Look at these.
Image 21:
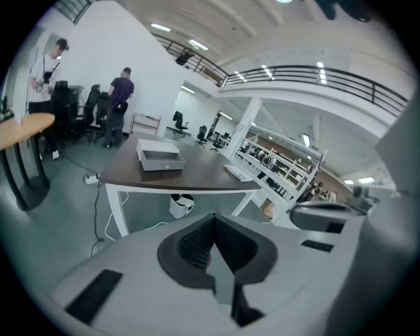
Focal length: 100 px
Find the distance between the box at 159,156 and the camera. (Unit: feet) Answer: 2.0 feet
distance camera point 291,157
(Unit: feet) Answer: 15.4 feet
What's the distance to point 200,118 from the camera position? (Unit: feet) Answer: 17.9 feet
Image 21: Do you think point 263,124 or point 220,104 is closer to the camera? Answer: point 263,124
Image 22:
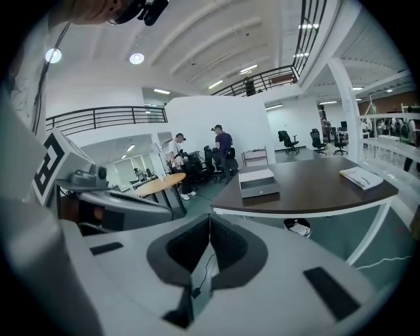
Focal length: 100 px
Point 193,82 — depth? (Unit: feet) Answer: 15.5 feet
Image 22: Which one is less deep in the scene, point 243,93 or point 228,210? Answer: point 228,210
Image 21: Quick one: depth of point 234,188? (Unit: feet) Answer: 2.3 feet
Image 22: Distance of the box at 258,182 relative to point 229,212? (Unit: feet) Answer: 1.0 feet
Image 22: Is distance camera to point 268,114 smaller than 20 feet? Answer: yes
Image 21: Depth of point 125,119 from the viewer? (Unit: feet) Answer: 6.3 feet
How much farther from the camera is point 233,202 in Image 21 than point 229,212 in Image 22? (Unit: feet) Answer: 4.8 feet
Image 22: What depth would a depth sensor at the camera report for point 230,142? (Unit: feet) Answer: 7.9 feet
